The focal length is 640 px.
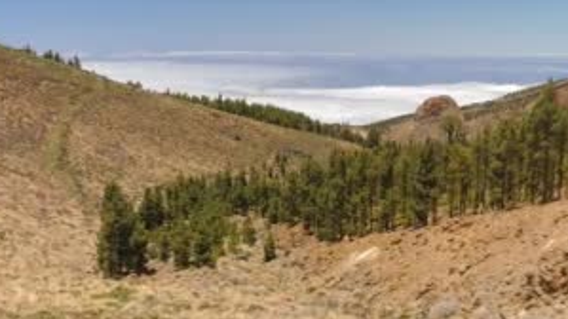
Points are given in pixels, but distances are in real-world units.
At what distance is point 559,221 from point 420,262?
844 cm

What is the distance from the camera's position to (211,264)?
180ft

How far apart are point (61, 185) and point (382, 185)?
38613mm

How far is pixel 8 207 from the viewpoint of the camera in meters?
57.3

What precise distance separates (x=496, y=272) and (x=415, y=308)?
181 inches

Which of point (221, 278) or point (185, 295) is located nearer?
point (185, 295)

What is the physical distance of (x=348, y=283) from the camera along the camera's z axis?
140ft

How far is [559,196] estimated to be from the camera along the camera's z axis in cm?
6935

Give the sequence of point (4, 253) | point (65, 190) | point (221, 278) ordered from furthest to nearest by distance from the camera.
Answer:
1. point (65, 190)
2. point (221, 278)
3. point (4, 253)

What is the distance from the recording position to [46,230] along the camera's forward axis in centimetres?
5581

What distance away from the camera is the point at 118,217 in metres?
50.5

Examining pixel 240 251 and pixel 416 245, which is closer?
pixel 416 245

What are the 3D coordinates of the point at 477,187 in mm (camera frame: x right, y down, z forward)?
(21880, 3191, 72346)

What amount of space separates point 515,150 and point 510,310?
44243 millimetres

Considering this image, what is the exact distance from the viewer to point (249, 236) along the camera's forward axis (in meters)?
65.8

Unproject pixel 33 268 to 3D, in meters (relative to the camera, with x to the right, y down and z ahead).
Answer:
(-14.95, 6.54, 37.76)

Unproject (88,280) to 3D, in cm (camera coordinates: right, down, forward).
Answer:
(-1196, 741, 3871)

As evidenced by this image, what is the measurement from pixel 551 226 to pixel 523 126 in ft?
131

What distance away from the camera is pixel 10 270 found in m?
34.2

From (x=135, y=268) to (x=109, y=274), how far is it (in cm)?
464

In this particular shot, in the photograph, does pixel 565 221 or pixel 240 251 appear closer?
pixel 565 221

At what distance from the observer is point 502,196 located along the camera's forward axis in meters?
68.4

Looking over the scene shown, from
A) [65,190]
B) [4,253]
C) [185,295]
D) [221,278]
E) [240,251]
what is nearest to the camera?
[185,295]
